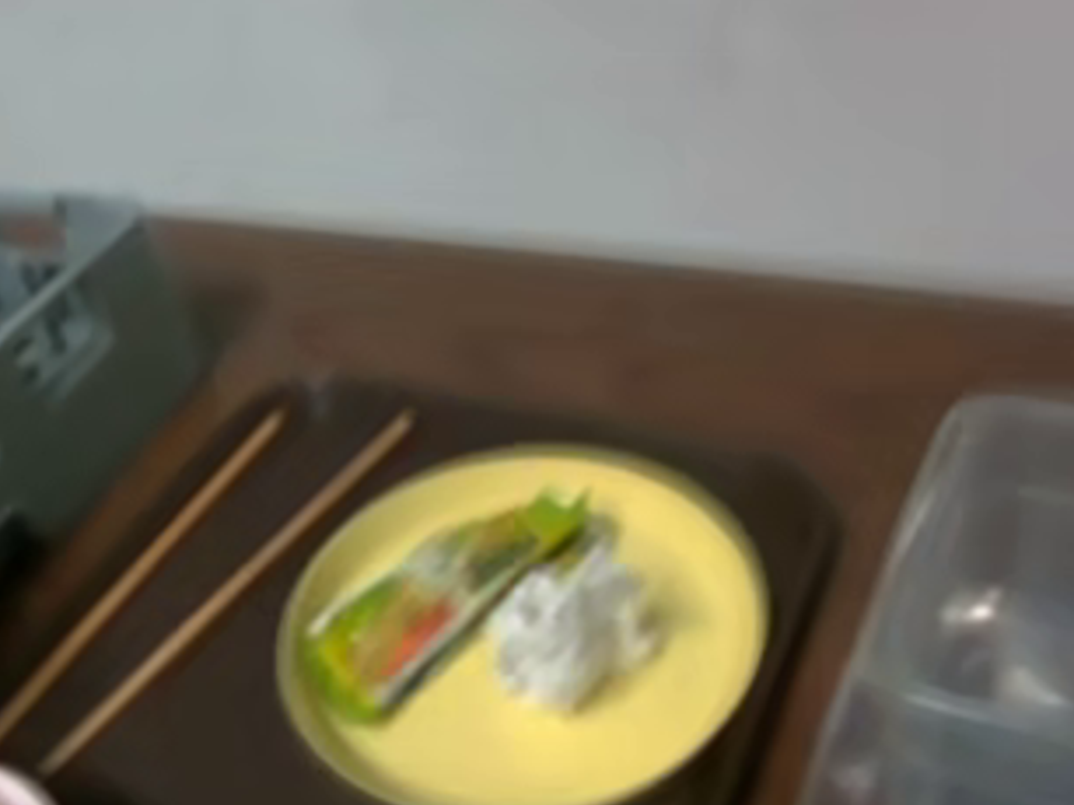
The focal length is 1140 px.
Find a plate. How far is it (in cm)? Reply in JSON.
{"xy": [477, 761], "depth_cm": 41.2}
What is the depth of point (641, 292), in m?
0.618
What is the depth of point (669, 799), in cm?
38.5
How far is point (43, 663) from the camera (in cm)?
50.2
